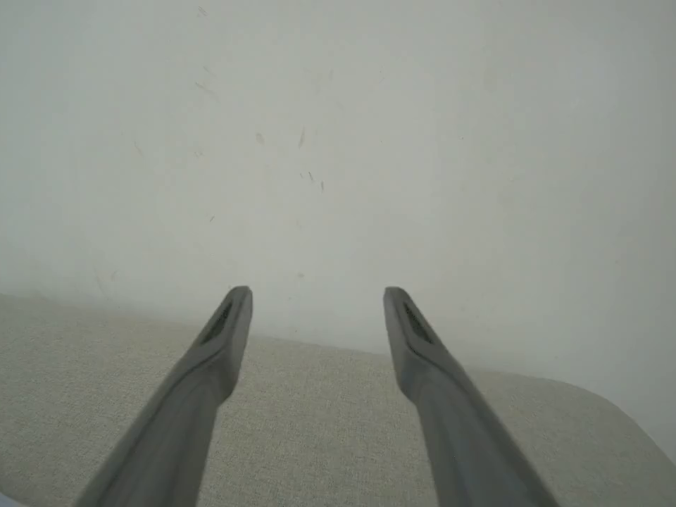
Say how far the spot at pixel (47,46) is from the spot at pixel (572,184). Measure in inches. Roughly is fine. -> 31 inches
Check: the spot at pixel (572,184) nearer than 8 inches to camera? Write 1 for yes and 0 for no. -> 0
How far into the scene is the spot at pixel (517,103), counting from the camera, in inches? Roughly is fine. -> 17 inches
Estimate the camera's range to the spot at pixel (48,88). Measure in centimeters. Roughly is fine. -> 52 centimeters
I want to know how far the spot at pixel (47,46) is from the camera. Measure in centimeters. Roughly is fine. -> 49 centimeters
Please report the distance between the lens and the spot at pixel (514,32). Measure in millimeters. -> 408 millimeters
